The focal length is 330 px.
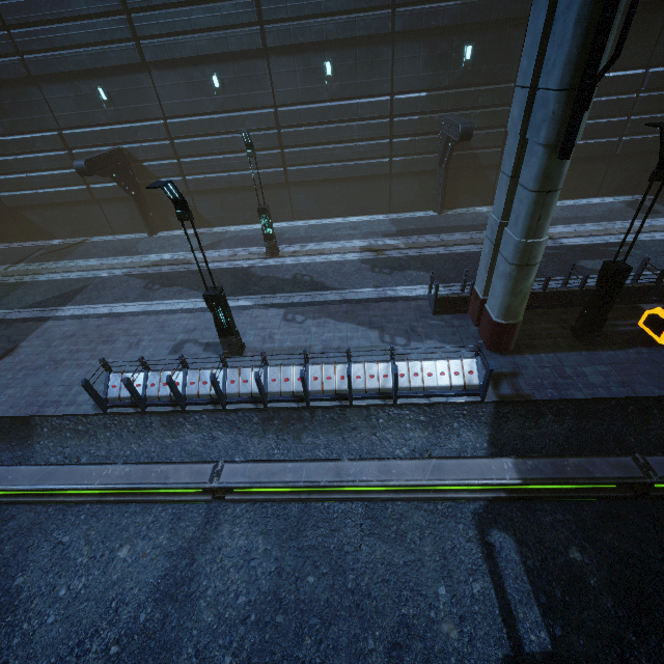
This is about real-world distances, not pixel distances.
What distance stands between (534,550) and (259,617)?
19.2 feet

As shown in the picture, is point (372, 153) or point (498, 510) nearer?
point (498, 510)

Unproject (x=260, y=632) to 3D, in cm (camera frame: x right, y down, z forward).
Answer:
(-137, 581, 642)

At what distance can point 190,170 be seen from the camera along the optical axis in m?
19.1

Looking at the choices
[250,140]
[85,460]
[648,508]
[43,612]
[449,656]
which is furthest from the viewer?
[250,140]

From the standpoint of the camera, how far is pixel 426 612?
643 cm

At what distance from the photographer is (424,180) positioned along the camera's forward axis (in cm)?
1923

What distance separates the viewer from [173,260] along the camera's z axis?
17734 mm

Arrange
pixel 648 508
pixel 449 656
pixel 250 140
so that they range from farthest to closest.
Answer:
pixel 250 140 > pixel 648 508 > pixel 449 656

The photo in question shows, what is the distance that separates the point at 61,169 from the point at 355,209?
17.5 meters

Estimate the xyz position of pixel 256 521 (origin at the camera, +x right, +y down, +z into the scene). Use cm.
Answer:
(-182, 458, 802)

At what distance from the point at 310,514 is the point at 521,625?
15.0 feet

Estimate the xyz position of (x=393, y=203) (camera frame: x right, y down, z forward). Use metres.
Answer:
(3.74, -7.77, 20.14)

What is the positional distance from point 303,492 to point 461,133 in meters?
15.4

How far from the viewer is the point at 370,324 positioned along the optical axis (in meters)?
11.9

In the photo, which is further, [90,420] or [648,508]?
[90,420]

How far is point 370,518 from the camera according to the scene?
786cm

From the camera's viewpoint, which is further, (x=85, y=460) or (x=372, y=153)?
(x=372, y=153)

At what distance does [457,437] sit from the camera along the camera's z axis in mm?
8938

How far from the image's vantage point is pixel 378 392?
362 inches

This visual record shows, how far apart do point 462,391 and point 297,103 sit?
16793 millimetres

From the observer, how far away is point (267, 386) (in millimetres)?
9398

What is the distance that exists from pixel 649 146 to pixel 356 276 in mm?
17715
